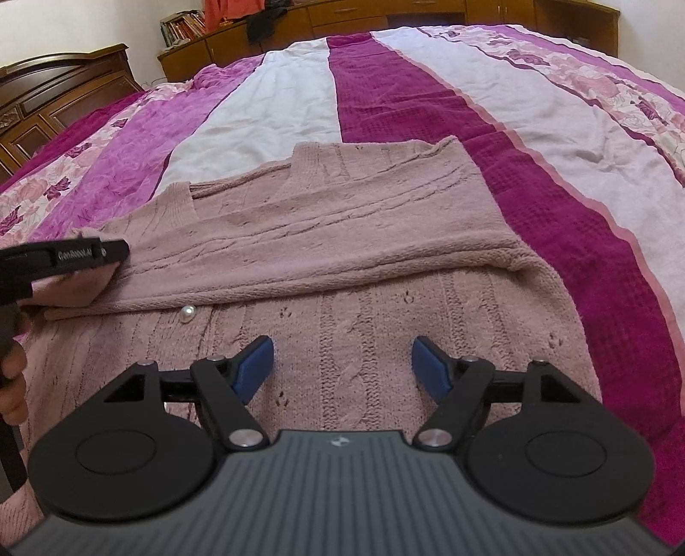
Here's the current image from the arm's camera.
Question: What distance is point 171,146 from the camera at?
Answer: 51.0 cm

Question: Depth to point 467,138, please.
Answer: 31.6 cm

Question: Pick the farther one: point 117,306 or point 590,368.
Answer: point 117,306

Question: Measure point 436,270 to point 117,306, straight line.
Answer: 23.4 cm

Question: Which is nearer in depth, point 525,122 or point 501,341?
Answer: point 501,341

